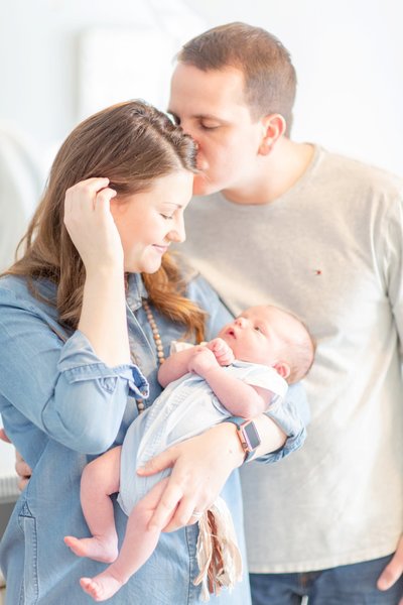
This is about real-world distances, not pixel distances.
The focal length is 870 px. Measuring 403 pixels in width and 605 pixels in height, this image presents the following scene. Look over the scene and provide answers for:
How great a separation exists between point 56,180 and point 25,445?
42 cm

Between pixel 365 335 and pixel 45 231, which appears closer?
pixel 45 231

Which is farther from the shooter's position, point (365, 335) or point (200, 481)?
point (365, 335)

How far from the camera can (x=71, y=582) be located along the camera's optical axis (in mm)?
1336

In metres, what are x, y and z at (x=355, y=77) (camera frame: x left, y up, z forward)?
(-0.49, 0.72, 2.78)

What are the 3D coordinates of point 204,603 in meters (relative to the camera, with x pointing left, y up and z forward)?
(0.00, -0.47, 1.35)

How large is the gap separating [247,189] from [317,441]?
1.66 ft

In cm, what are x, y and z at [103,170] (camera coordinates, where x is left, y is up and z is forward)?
(15, 20, 134)

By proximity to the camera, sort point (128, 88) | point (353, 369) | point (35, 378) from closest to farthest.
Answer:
point (35, 378) → point (353, 369) → point (128, 88)

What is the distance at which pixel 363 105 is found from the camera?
281 centimetres

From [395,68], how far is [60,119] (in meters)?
1.08

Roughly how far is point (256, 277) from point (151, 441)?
527 mm

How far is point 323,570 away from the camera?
1.68 m

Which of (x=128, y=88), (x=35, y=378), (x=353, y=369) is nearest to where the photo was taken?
(x=35, y=378)

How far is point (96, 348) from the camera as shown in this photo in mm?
1245

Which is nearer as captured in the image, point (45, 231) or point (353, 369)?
point (45, 231)

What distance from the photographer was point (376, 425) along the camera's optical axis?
5.62 ft

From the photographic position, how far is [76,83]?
8.30 feet

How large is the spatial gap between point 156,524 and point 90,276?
368 millimetres

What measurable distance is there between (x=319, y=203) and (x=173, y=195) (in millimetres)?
427

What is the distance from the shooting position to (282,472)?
1.67 m

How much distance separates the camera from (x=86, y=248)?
1.29m

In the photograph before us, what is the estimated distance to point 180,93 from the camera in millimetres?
1612
